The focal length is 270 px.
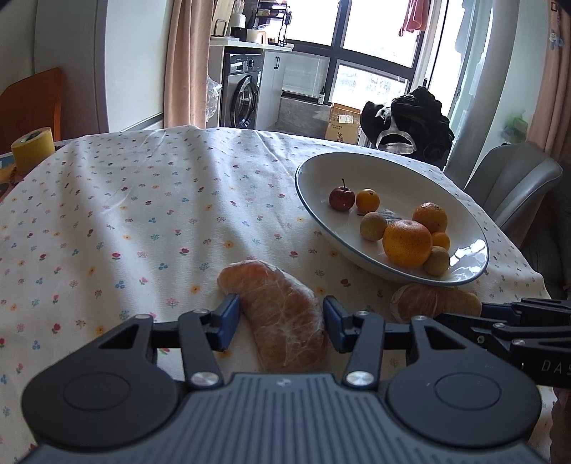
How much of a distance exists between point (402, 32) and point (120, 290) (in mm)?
2483

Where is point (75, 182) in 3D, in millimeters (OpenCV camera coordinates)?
(-240, -65, 234)

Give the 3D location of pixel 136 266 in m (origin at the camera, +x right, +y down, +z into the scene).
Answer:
(-0.106, 0.020, 0.172)

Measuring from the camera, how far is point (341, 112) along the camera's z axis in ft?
7.19

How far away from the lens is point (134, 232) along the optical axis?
0.20m

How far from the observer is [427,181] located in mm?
295

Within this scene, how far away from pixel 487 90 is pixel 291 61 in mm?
2114

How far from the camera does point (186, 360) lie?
66 mm

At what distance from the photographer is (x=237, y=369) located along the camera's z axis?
5.37 inches

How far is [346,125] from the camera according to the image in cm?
220.9

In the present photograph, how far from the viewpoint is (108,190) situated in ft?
0.80

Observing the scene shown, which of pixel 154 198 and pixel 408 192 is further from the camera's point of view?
pixel 408 192

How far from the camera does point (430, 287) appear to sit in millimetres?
163

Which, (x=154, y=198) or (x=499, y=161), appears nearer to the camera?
(x=154, y=198)

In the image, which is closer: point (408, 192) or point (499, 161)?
point (408, 192)

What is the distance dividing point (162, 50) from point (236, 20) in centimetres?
114.5

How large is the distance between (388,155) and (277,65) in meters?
2.13
